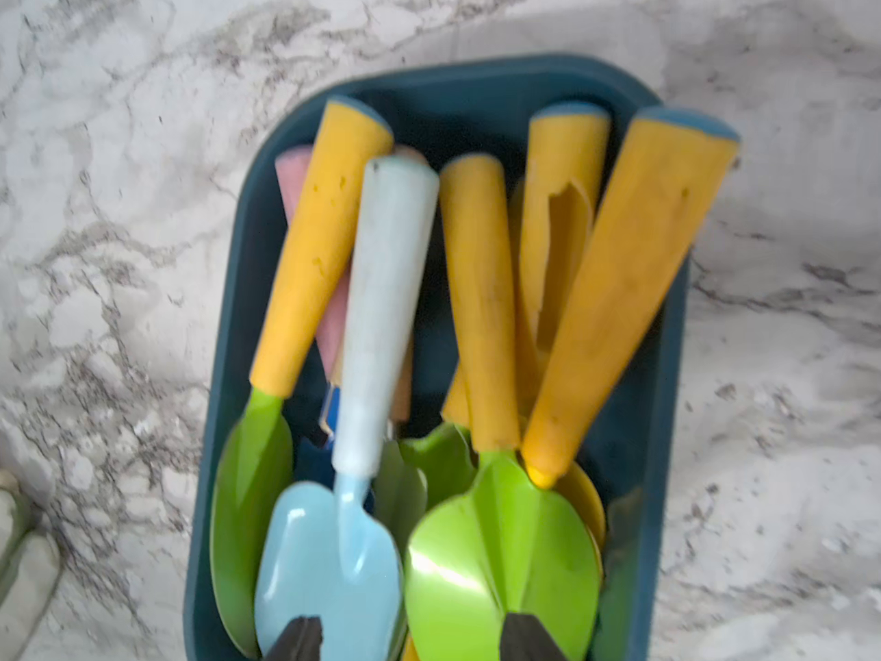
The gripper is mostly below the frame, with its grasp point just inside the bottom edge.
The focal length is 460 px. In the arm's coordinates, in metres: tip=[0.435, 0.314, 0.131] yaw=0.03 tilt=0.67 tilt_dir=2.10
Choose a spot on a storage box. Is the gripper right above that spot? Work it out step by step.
Storage box: at (451, 83)
Going straight down, the gripper lands at: (470, 567)
Gap right in the picture ~ -0.003 m
Gap up in the picture ~ 0.157 m
Picture right, in the arm's axes = (cos(yaw), sin(yaw)) = (cos(0.03), sin(0.03)) = (1.000, 0.030)
Picture up, in the arm's axes = (-sin(yaw), cos(yaw)) = (-0.030, 1.000)
Move = gap right * picture right + gap up * picture up = -0.003 * (1.000, 0.030) + 0.157 * (-0.030, 1.000) = (-0.008, 0.157) m
Target = tip + move = (0.435, 0.314) + (-0.008, 0.157) = (0.427, 0.471) m
Length of the move = sqrt((-0.008)**2 + 0.157**2) = 0.157 m
Lined up (within 0.02 m)? 0.157 >= 0.02, so no
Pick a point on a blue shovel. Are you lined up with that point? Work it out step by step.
Blue shovel: at (343, 546)
Going straight down, the gripper lands at: (470, 567)
Gap right in the picture ~ -0.049 m
Gap up in the picture ~ 0.002 m
Picture right, in the arm's axes = (cos(yaw), sin(yaw)) = (cos(0.03), sin(0.03)) = (1.000, 0.030)
Picture up, in the arm's axes = (-sin(yaw), cos(yaw)) = (-0.030, 1.000)
Move = gap right * picture right + gap up * picture up = -0.049 * (1.000, 0.030) + 0.002 * (-0.030, 1.000) = (-0.049, 0.001) m
Target = tip + move = (0.435, 0.314) + (-0.049, 0.001) = (0.386, 0.315) m
Length of the move = sqrt((-0.049)**2 + 0.001**2) = 0.049 m
Lined up (within 0.02 m)? 0.049 >= 0.02, so no
